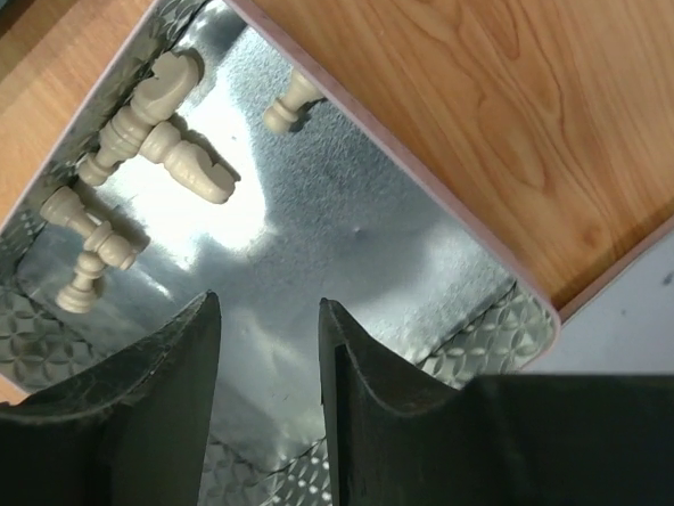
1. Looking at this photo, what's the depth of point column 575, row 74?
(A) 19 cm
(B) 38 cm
A
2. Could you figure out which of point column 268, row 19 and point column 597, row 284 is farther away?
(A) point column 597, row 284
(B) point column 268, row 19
A
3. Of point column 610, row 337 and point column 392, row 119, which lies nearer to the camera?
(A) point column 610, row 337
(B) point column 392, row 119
B
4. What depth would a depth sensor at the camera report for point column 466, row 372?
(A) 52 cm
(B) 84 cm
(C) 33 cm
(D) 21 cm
D
